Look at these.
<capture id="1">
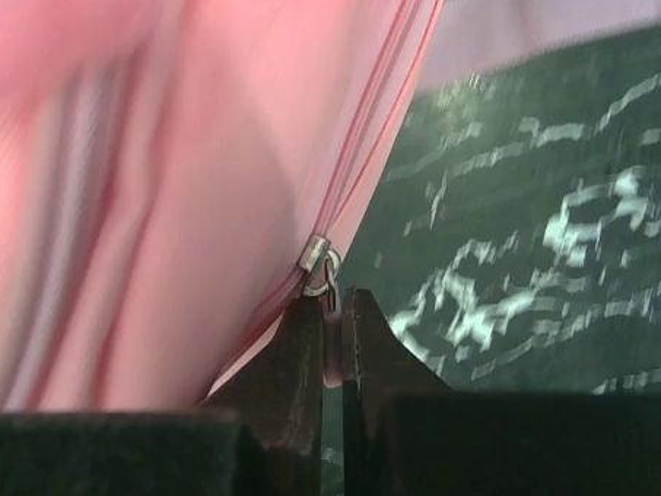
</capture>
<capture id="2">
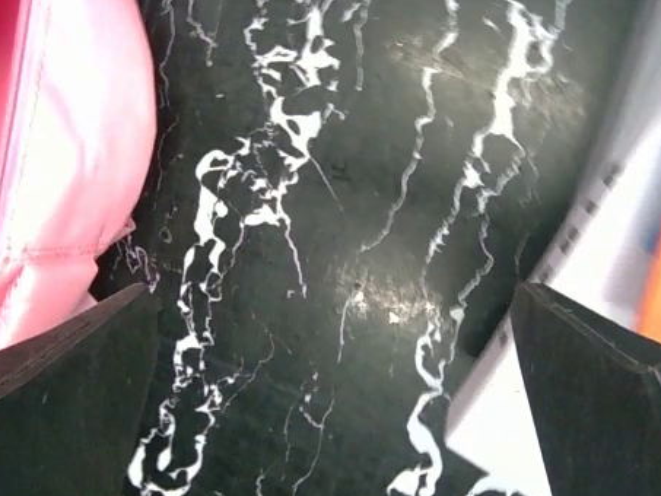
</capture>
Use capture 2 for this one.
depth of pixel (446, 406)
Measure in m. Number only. 0.331
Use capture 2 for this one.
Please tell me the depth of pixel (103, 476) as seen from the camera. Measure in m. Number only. 0.117
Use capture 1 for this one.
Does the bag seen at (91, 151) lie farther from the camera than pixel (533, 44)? No
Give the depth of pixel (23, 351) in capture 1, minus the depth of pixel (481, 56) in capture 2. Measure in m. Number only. -0.113
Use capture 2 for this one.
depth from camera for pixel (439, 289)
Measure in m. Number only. 0.322
